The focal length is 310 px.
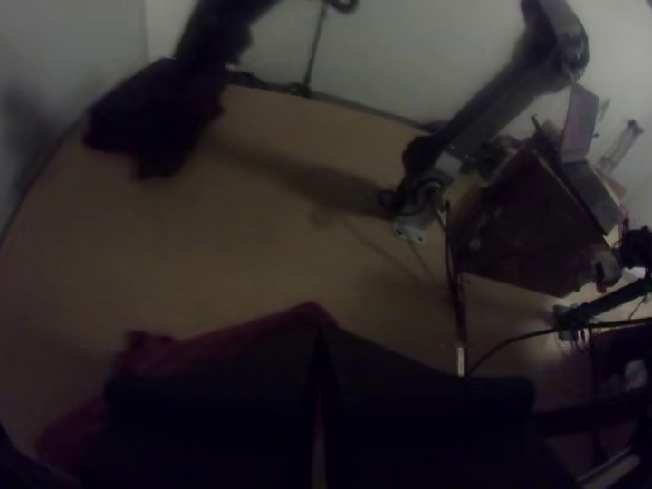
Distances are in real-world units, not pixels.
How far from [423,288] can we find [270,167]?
310 millimetres

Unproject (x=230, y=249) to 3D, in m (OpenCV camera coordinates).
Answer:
(-0.130, 0.007, 0.411)

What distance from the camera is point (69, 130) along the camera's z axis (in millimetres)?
542

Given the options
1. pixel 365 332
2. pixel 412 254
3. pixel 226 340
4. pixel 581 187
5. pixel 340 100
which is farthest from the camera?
pixel 340 100

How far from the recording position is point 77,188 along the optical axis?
39.5 centimetres

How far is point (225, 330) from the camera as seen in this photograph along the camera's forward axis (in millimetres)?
355

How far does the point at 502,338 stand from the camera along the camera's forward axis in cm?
44.1

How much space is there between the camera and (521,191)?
2.465ft

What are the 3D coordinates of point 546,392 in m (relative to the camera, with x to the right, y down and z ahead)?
(0.392, 0.258, 0.404)

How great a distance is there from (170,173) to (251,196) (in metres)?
0.14

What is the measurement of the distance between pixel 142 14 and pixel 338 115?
746 millimetres

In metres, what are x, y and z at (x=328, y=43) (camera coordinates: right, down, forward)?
(0.013, -0.788, 1.046)

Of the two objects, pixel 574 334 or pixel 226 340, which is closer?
pixel 226 340

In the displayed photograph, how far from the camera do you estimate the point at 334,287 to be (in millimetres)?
420

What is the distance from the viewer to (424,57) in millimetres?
980

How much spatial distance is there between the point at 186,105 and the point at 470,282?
0.59m

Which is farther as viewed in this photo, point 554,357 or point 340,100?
point 340,100

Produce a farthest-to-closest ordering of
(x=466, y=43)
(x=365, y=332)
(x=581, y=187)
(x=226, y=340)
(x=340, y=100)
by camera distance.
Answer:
1. (x=340, y=100)
2. (x=466, y=43)
3. (x=581, y=187)
4. (x=365, y=332)
5. (x=226, y=340)

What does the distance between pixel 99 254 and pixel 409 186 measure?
45.5 cm

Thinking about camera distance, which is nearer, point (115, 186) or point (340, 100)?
point (115, 186)

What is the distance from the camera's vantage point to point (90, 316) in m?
0.31

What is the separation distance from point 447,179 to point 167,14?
3.638 feet

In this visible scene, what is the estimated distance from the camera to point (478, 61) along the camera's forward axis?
90.9 cm
